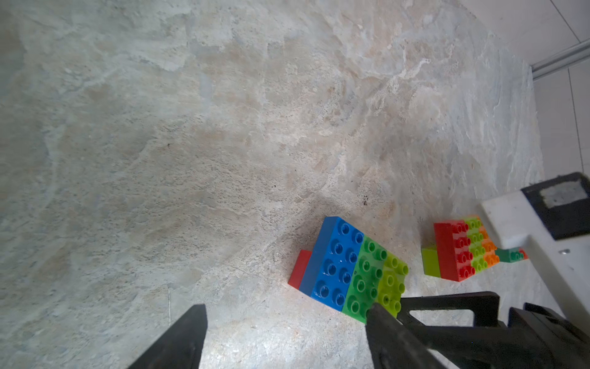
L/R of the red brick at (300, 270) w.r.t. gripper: right
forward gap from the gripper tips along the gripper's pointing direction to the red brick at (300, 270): 6.6 centimeters
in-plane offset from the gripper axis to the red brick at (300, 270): right: 1.2 centimeters / down: 4.6 centimeters
